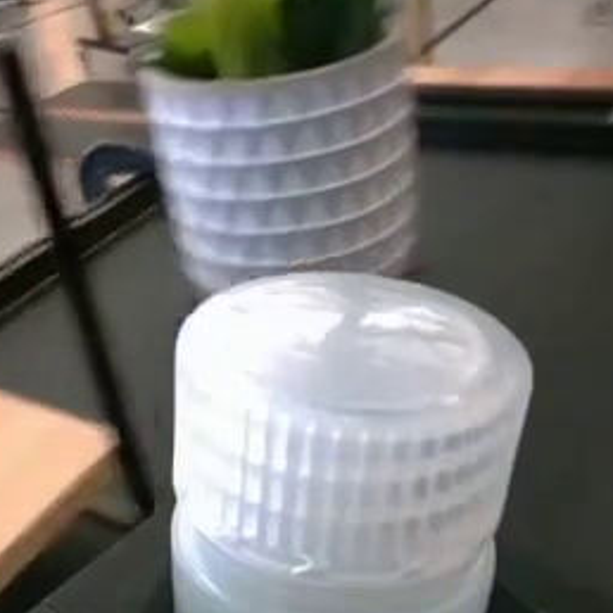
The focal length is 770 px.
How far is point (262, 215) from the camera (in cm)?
36.7
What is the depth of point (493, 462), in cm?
6.9
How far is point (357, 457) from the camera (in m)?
0.063
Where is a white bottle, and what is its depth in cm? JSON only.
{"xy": [343, 531], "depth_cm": 6.7}
